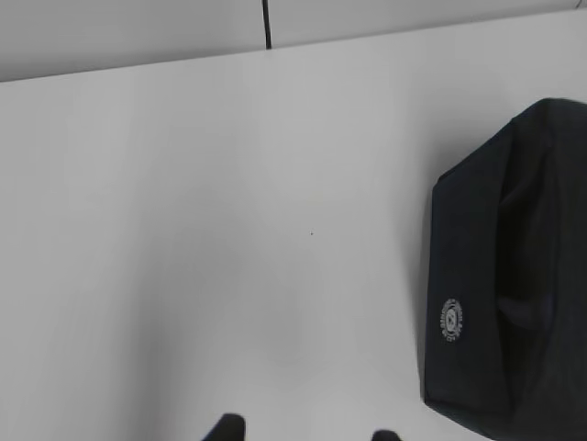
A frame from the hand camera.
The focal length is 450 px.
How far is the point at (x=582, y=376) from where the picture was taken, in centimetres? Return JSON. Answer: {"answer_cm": 28.8}
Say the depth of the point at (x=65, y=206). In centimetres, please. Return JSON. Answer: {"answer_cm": 55.8}
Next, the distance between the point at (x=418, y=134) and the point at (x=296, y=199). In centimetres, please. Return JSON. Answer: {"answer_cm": 17.4}
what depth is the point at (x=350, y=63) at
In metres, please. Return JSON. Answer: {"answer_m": 0.607}
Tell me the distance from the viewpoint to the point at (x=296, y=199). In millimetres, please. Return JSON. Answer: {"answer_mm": 544}
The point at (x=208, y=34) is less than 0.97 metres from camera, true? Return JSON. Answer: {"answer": true}
